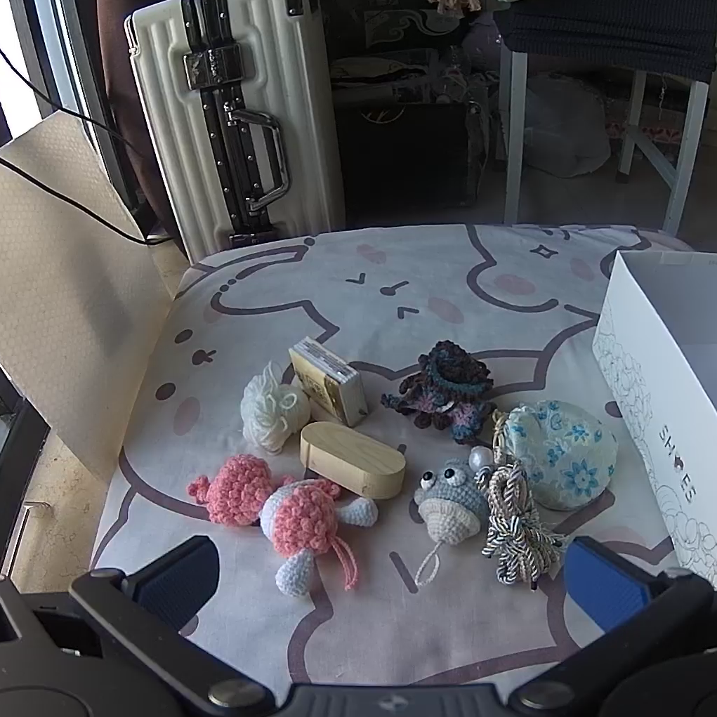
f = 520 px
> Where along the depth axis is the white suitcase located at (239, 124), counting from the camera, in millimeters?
569 millimeters
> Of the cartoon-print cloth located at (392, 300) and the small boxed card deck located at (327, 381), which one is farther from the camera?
The cartoon-print cloth
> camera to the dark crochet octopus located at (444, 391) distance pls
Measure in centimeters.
40.5 centimeters
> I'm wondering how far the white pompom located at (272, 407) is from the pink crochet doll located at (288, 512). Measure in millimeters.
105 millimeters
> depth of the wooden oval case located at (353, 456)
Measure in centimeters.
39.8 centimeters
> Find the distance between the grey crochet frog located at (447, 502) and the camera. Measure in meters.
0.353 meters
